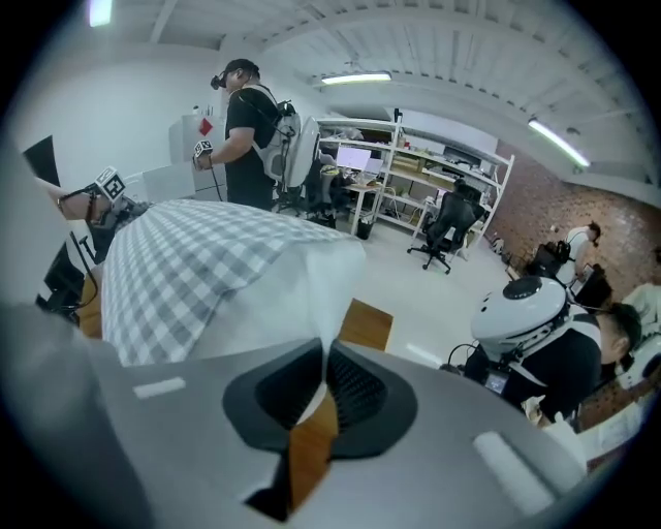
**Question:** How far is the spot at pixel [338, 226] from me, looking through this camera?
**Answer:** approx. 2.17 m

